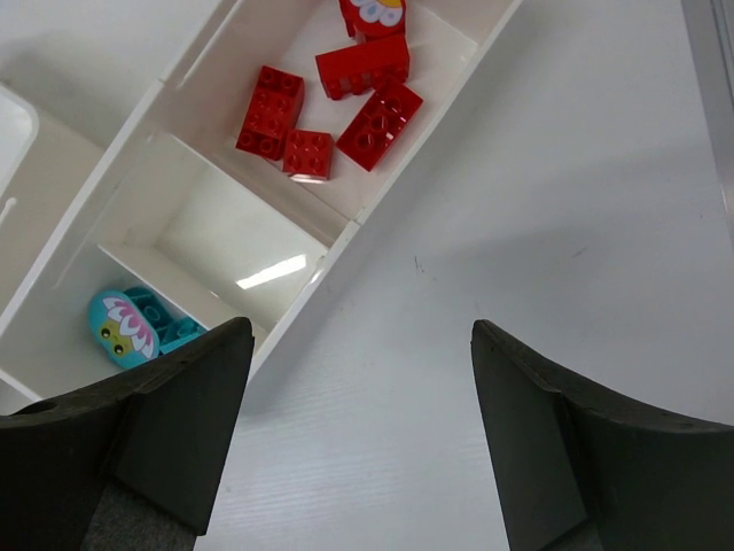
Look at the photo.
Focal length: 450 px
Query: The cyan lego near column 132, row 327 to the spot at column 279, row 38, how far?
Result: 23.1 centimetres
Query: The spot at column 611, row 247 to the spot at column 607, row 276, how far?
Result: 2.2 centimetres
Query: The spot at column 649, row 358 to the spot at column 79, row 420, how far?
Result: 37.2 centimetres
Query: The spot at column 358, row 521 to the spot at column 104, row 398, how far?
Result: 32.2 centimetres
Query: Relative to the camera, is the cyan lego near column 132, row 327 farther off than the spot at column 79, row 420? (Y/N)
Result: Y
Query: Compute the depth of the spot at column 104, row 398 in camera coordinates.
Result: 8.0 centimetres
